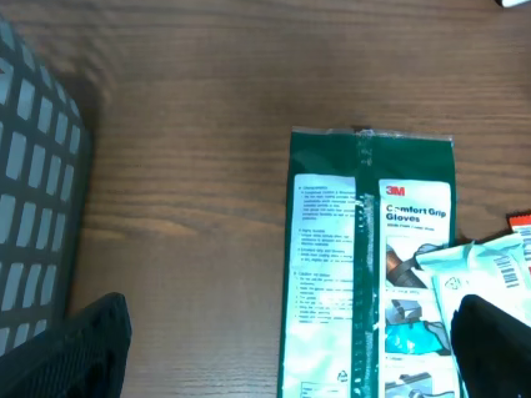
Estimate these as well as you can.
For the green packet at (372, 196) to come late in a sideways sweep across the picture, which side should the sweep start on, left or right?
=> Left
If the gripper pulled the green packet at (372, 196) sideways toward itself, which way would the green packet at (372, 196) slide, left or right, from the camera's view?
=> Left
